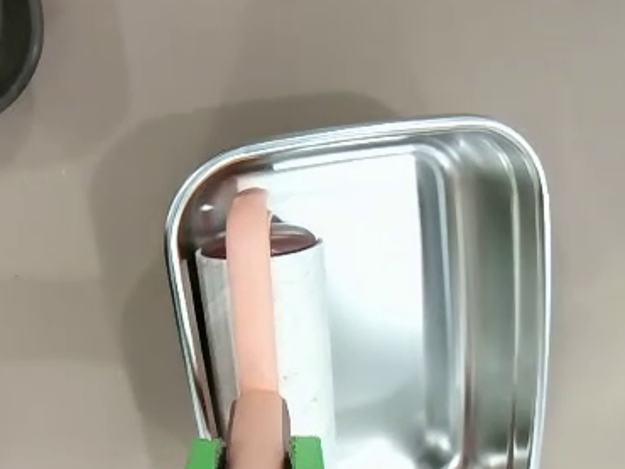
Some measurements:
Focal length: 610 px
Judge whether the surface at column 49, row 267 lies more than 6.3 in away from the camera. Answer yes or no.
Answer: Yes
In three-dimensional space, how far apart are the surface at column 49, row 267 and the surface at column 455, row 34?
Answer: 7.3 in
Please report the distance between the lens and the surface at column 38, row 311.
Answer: 8.8 in
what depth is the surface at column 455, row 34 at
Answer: 9.4 in
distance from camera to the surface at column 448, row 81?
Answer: 9.5 in
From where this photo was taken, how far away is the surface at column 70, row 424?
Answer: 9.2 in
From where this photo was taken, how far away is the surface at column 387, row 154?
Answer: 9.4 in
